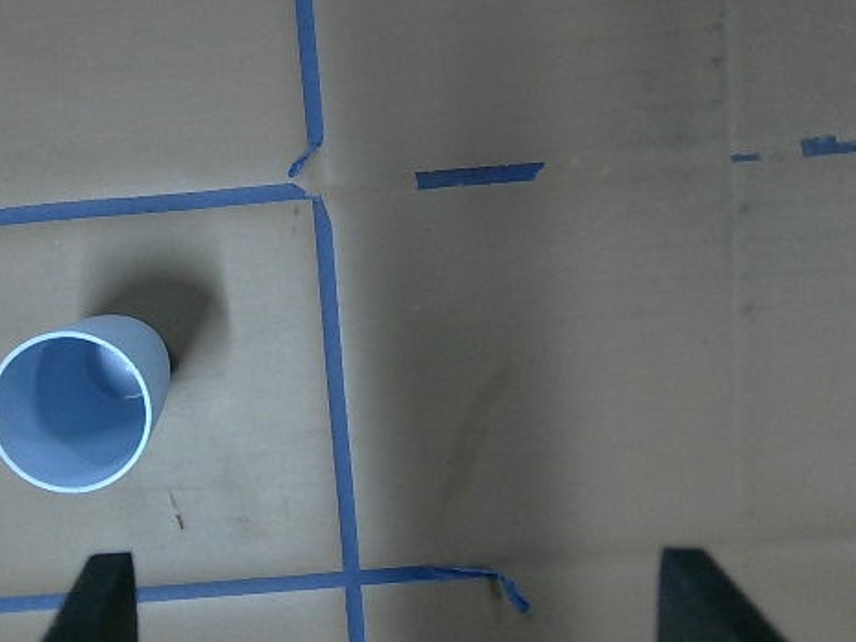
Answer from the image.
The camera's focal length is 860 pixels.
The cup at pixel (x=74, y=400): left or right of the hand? left
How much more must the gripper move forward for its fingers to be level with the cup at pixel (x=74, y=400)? around 33 cm
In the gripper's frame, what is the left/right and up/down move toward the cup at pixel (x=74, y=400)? left by 16 cm / down by 6 cm
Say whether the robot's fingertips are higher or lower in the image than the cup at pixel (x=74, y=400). lower
